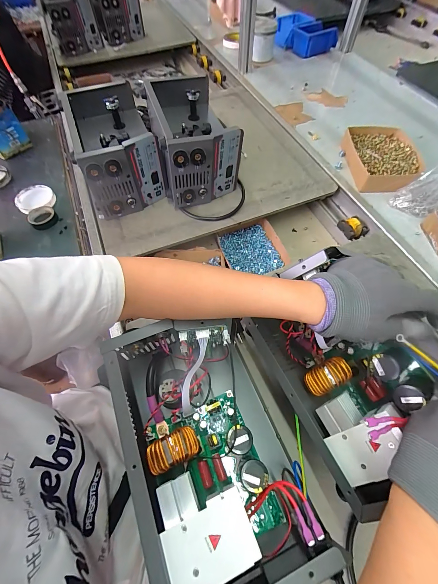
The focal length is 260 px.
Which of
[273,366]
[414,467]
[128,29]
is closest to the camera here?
[414,467]

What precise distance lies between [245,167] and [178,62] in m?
0.877

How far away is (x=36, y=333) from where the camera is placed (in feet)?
0.808

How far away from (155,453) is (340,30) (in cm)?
193.4

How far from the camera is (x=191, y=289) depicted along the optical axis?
0.294 m

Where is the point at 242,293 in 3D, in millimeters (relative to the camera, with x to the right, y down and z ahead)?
(26, 2, 285)

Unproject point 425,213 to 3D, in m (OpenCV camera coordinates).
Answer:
(0.489, -0.186, 0.616)

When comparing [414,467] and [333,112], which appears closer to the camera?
[414,467]

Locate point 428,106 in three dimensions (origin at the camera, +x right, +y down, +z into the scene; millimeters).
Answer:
(671, -595, 833)

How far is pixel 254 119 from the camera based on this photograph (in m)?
0.853

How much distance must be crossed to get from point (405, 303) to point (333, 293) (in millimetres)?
73

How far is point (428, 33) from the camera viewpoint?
1299 mm

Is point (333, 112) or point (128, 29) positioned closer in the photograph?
point (333, 112)

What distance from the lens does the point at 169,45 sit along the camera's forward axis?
1.137 metres

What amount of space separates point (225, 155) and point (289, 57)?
0.826 meters

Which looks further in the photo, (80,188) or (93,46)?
(93,46)

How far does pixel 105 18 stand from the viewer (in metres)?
1.065

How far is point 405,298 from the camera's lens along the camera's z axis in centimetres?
26.3

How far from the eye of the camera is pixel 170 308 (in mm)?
312

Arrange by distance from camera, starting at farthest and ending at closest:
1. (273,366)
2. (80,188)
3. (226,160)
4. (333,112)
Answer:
(333,112)
(80,188)
(226,160)
(273,366)

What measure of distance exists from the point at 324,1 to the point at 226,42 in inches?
33.10

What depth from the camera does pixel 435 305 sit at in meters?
0.264

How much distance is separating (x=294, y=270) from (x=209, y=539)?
0.952ft
